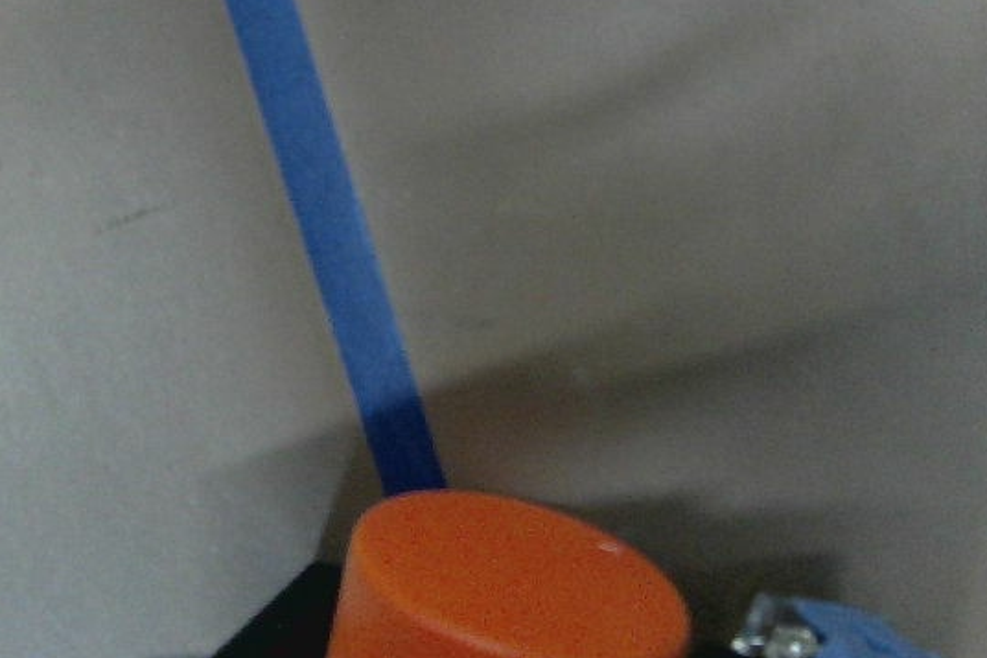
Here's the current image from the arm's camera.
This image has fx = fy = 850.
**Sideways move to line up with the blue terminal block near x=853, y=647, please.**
Right by 2.0 in

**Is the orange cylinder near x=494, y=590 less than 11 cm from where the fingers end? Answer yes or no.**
Yes

